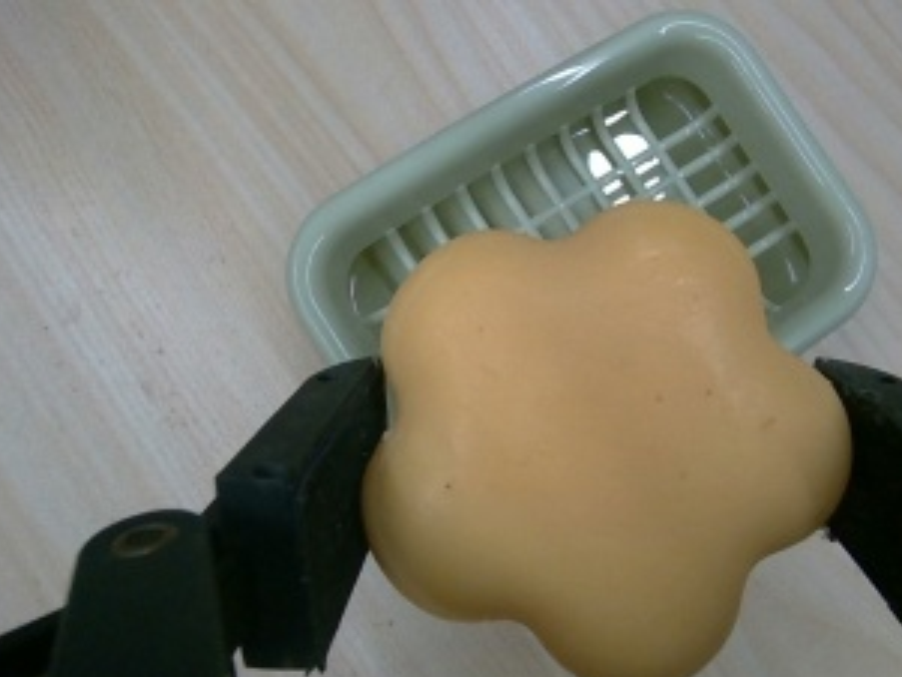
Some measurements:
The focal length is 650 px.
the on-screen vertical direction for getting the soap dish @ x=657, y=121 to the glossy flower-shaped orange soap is down
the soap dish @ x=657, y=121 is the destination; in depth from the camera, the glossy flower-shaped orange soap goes farther
